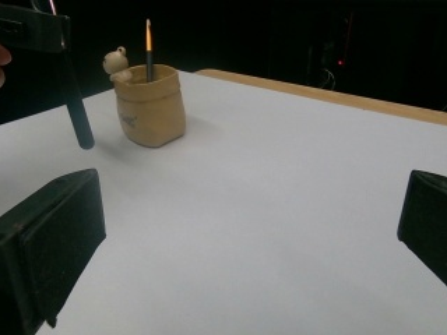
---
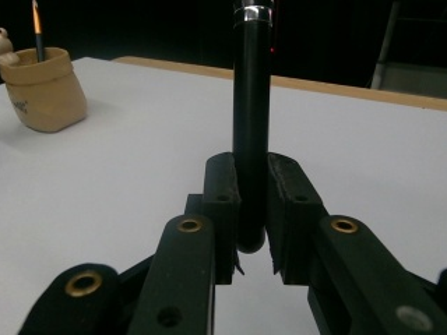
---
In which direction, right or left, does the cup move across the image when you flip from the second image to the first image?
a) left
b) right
b
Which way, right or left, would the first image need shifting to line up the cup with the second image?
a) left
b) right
a
